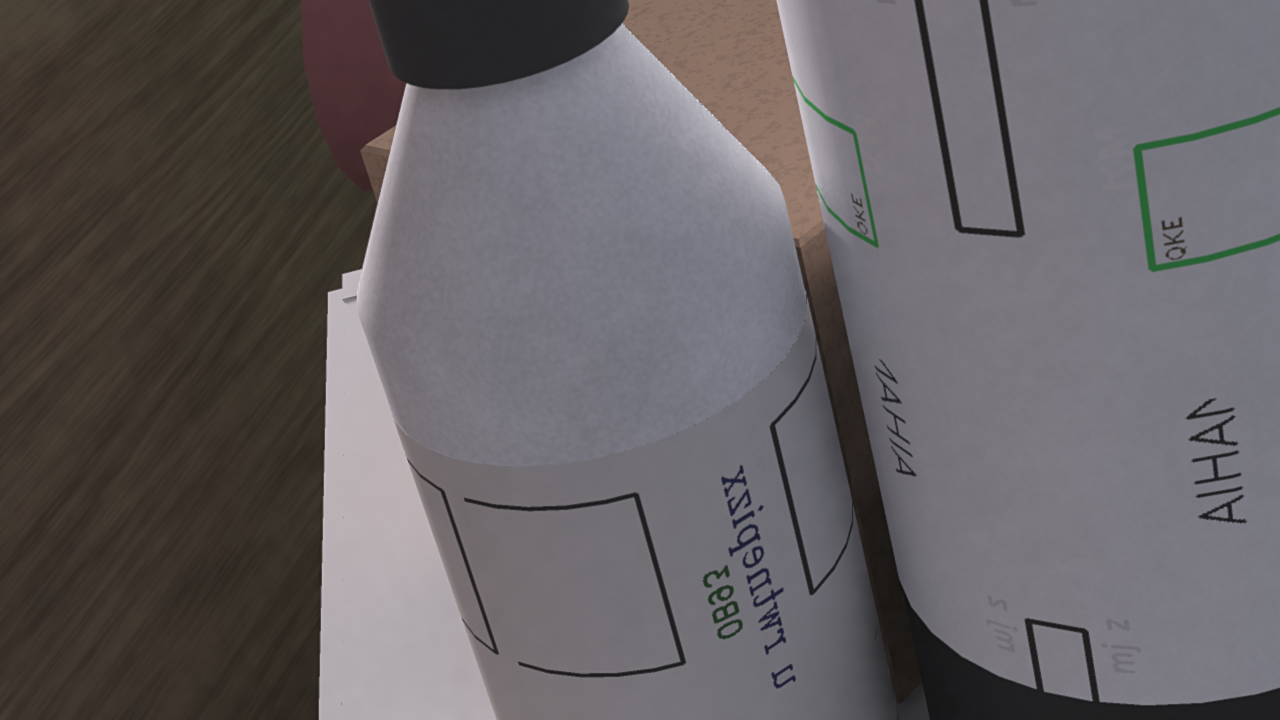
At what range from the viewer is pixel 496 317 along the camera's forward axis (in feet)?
0.85

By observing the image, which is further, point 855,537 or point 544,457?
point 855,537

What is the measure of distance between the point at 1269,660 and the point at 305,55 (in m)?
0.67

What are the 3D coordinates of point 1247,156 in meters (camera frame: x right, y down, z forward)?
(0.064, -0.021, 0.233)

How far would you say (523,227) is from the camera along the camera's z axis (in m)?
0.26

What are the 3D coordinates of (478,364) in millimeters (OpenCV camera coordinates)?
(-19, 1, 262)

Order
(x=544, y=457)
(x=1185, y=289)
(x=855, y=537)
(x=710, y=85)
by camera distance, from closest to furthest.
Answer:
(x=1185, y=289) → (x=544, y=457) → (x=855, y=537) → (x=710, y=85)

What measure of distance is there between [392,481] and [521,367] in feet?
0.58

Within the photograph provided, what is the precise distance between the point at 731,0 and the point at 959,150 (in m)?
0.15

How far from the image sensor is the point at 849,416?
1.042ft

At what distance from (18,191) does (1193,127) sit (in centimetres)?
79.1

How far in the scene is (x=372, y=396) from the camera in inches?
18.21

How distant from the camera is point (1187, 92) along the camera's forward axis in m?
0.23

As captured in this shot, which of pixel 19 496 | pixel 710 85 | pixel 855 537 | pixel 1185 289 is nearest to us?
pixel 1185 289

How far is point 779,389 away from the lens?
27.5 cm

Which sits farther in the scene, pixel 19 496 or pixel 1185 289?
pixel 19 496

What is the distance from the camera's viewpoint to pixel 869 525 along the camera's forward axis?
32.7 cm

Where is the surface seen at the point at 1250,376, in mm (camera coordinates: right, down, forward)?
(68, 2, 247)

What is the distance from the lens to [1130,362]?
0.809 feet

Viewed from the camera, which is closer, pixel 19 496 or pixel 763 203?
pixel 763 203

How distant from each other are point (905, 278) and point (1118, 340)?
2.6 cm

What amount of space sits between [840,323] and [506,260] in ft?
0.23

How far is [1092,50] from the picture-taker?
0.745 ft
